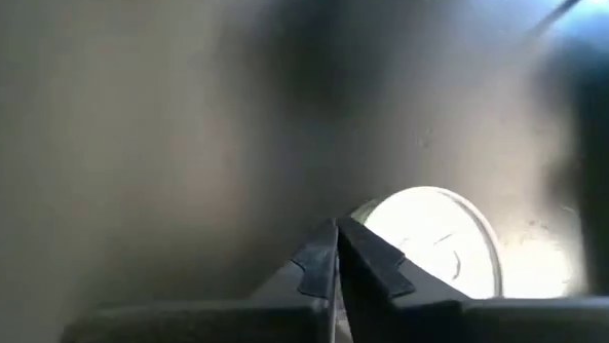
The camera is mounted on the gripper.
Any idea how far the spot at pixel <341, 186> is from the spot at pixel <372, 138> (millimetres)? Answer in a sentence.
Between the spot at pixel <341, 186> and the spot at pixel <372, 138>, the distance is 36 millimetres.
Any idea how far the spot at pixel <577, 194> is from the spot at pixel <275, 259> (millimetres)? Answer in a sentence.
Between the spot at pixel <577, 194> and the spot at pixel <275, 259>, the distance is 232 millimetres.
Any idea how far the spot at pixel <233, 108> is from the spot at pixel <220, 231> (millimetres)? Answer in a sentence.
Between the spot at pixel <233, 108> and the spot at pixel <220, 231>, the distance is 62 millimetres.
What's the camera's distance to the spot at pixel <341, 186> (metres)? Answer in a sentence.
In camera coordinates, the spot at pixel <341, 186> has a depth of 0.180 metres.
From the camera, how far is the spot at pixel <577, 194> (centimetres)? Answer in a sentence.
The spot at pixel <577, 194> lies at roughly 24.2 centimetres from the camera.
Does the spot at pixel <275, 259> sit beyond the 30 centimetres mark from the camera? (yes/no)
No.
